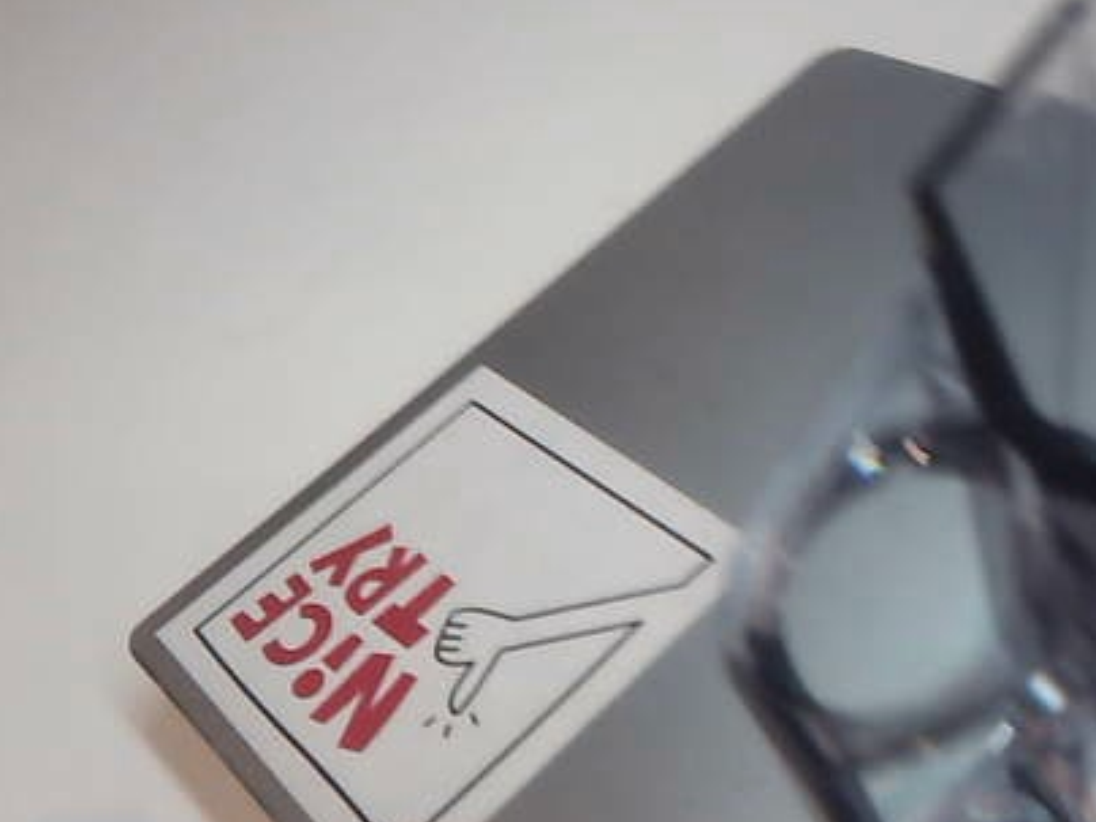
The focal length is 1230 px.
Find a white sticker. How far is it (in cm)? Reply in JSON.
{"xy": [438, 622], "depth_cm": 23.7}
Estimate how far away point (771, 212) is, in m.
0.29
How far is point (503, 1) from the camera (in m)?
0.43
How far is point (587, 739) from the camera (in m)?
0.21
